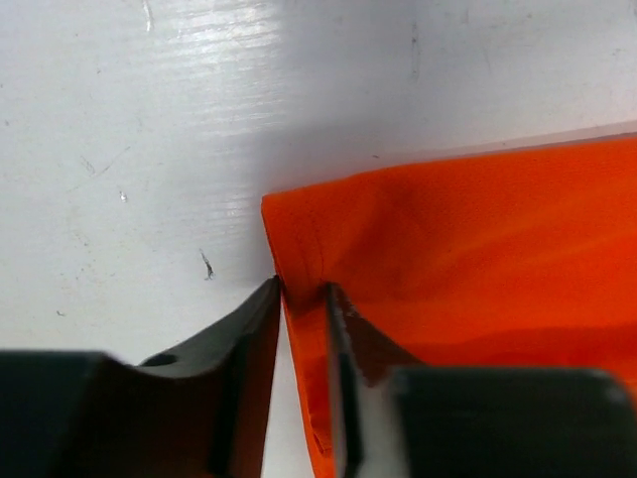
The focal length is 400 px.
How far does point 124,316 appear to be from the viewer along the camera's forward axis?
0.168 meters

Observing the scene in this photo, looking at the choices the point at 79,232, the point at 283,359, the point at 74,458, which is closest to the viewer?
the point at 74,458

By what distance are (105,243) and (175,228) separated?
0.029 m

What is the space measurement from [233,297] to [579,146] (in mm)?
140

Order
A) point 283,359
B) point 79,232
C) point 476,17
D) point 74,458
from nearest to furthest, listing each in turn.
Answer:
point 74,458 → point 476,17 → point 79,232 → point 283,359

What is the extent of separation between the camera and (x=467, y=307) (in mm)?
157

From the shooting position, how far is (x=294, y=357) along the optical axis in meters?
0.169

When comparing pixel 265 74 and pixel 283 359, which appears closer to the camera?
pixel 265 74

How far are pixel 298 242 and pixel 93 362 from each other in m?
0.108

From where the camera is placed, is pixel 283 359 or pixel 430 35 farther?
pixel 283 359

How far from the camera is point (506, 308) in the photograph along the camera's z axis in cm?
15.7

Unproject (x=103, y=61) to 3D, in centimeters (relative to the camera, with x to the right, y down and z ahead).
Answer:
(-6.7, -5.6, 12.3)

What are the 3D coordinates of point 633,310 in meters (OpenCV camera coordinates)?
(0.127, 0.029, 0.157)

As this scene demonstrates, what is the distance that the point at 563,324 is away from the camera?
0.529ft

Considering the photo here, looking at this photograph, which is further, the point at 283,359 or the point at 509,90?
the point at 283,359

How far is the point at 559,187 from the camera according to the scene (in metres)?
0.136

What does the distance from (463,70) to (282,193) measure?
7.2cm

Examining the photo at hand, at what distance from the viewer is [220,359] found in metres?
0.074

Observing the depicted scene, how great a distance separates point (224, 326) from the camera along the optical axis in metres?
0.097

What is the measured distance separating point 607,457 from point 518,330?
14.8 cm

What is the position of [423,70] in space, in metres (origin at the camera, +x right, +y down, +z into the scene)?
(0.034, -0.054, 0.125)

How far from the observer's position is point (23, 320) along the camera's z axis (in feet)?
0.552

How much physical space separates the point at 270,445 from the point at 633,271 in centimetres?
18.6
